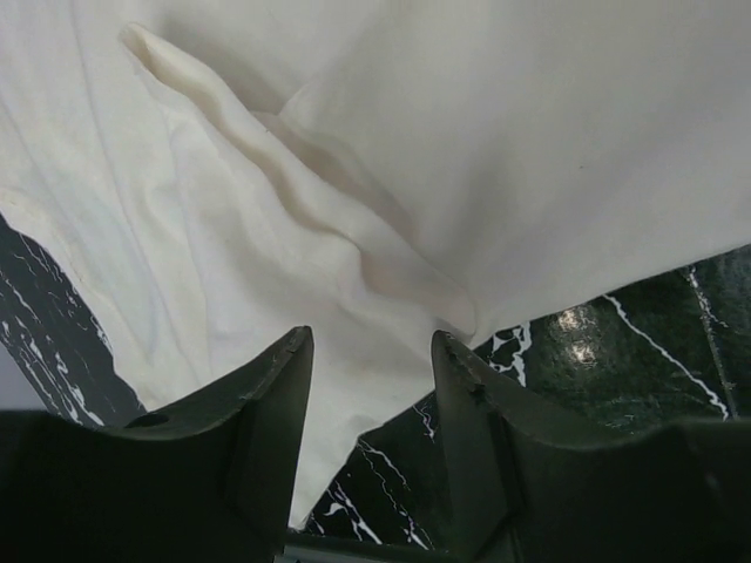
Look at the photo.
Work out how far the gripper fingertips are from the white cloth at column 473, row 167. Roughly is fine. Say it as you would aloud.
Seven centimetres
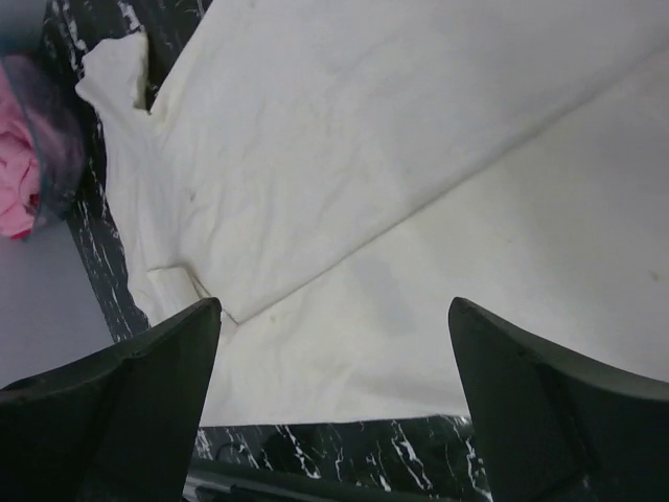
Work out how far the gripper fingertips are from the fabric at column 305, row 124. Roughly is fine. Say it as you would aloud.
Nineteen centimetres
